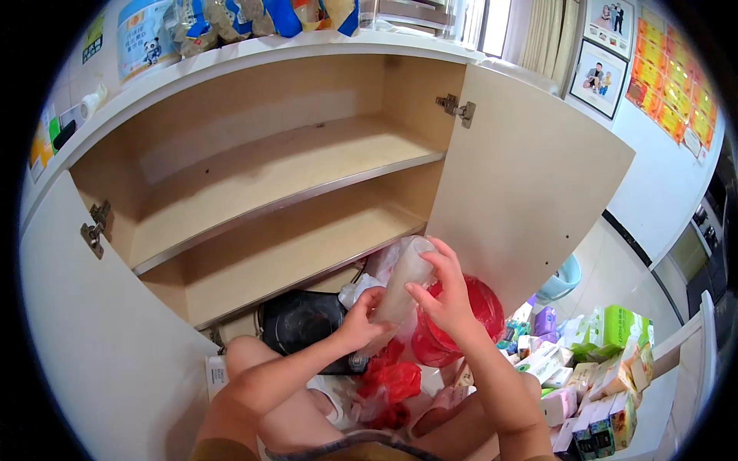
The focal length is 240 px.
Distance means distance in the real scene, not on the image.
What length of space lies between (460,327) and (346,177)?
12.88 inches

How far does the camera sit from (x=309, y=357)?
33.2 centimetres

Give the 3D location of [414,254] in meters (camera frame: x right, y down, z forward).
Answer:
(0.044, 0.020, 0.315)

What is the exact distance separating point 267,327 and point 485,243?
67.2 cm

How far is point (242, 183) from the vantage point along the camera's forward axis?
401mm

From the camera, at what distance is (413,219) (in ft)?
2.371

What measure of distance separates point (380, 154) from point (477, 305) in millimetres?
491

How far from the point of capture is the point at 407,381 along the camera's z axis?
0.609 metres

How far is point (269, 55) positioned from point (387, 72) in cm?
47.8

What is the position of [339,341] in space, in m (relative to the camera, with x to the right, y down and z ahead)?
(-0.070, 0.170, 0.366)

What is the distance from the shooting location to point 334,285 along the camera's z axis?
2.623 ft

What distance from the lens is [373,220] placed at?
70.7 cm

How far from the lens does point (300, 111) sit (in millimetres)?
549

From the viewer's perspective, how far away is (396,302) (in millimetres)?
374

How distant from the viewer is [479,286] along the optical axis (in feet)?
2.112

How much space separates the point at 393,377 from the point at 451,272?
469mm

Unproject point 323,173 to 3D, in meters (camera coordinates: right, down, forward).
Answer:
(-0.114, -0.129, 0.437)
